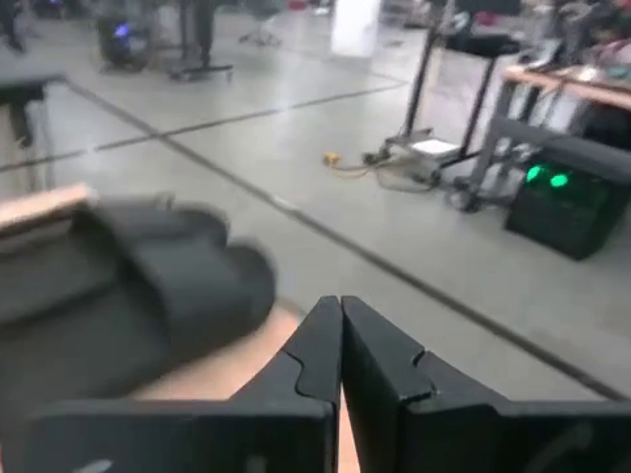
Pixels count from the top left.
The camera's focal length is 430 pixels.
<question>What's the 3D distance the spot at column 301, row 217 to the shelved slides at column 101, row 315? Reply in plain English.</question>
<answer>The 3D distance between the spot at column 301, row 217 and the shelved slides at column 101, row 315 comes to 2.17 m.</answer>
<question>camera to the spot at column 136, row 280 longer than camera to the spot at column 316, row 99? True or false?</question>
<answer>false</answer>
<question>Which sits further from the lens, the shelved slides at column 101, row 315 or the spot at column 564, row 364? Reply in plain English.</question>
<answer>Measured from the camera, the farther of the spot at column 564, row 364 and the shelved slides at column 101, row 315 is the spot at column 564, row 364.</answer>
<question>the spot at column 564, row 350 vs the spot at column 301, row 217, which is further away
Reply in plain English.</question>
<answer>Of the spot at column 564, row 350 and the spot at column 301, row 217, the camera is farther from the spot at column 301, row 217.</answer>
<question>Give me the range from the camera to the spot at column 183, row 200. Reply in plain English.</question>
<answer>The spot at column 183, row 200 sits 2.53 m from the camera.</answer>
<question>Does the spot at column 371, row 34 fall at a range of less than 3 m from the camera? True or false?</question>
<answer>false</answer>
